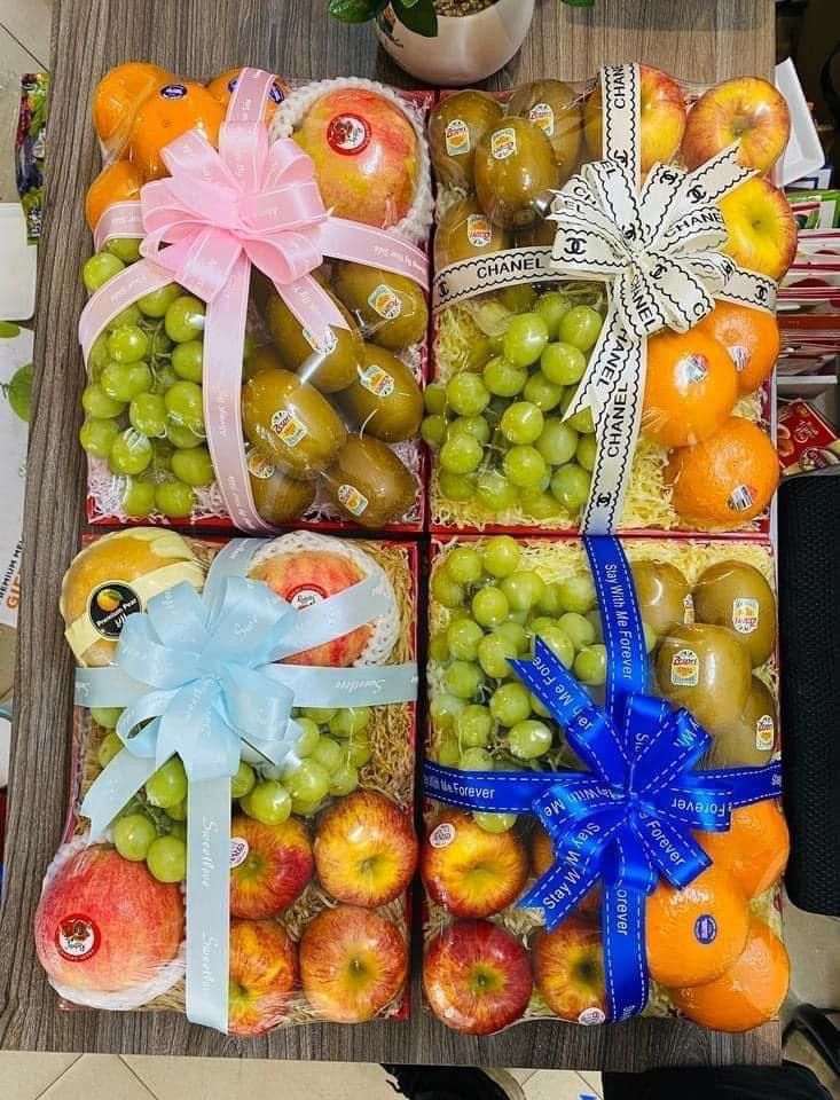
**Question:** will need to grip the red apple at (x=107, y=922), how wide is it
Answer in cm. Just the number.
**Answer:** 9.5

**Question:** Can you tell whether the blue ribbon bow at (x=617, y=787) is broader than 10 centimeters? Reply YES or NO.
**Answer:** YES.

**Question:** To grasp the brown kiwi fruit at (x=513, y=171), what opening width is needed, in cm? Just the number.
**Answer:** 5.5

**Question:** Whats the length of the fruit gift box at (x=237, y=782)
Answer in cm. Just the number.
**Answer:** 31.6

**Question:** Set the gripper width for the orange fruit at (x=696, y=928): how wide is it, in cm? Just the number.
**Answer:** 8.1

